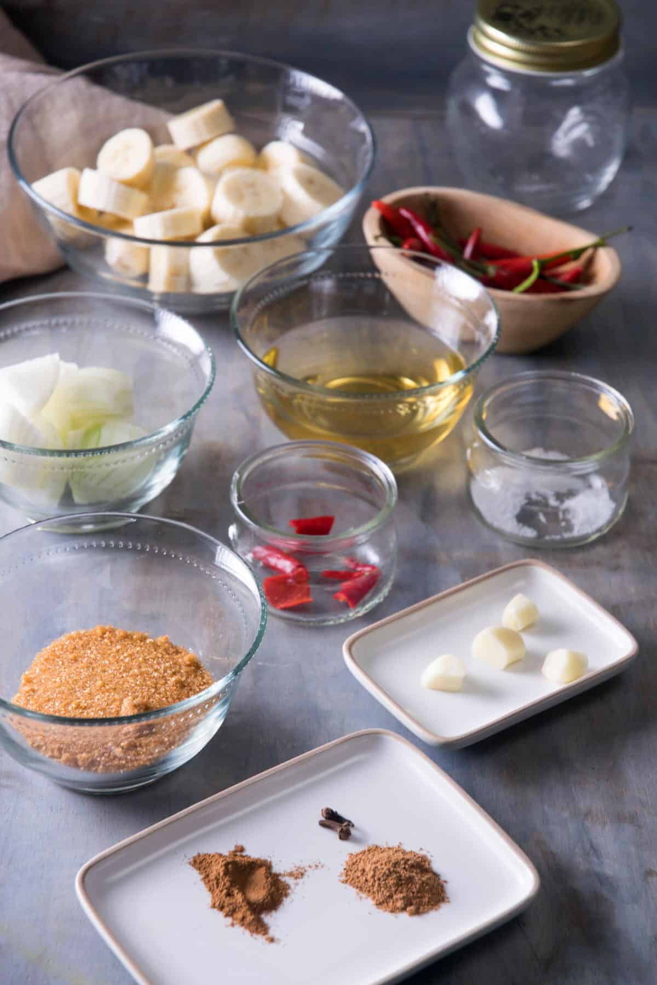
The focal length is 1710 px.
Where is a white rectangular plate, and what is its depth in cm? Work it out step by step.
Pixel: (485, 687)
Endpoints: (361, 681), (621, 625)
Apparent size = √((621 - 361)² + (681 - 625)²) = 266 px
Physical size ≈ 10.8 cm
Distance from the camera = focal length · physical size / apparent size = 1710 · 10.8 / 266 = 69.4 cm
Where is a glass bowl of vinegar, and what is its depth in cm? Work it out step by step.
Pixel: (366, 348)
Endpoints: (234, 326), (482, 364)
Apparent size = √((482 - 234)² + (364 - 326)²) = 251 px
Physical size ≈ 12.0 cm
Distance from the camera = focal length · physical size / apparent size = 1710 · 12.0 / 251 = 81.8 cm
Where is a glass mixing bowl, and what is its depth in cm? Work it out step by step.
Pixel: (150, 108)
Endpoints: (11, 158), (372, 144)
Apparent size = √((372 - 11)² + (158 - 144)²) = 361 px
Physical size ≈ 19.5 cm
Distance from the camera = focal length · physical size / apparent size = 1710 · 19.5 / 361 = 92.4 cm
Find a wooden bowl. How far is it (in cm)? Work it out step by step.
Pixel: (520, 238)
Endpoints: (368, 209), (601, 300)
Apparent size = √((601 - 368)² + (300 - 209)²) = 250 px
Physical size ≈ 12.4 cm
Distance from the camera = focal length · physical size / apparent size = 1710 · 12.4 / 250 = 84.8 cm
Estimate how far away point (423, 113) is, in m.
1.075
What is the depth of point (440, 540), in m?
0.761
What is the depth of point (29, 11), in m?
1.043
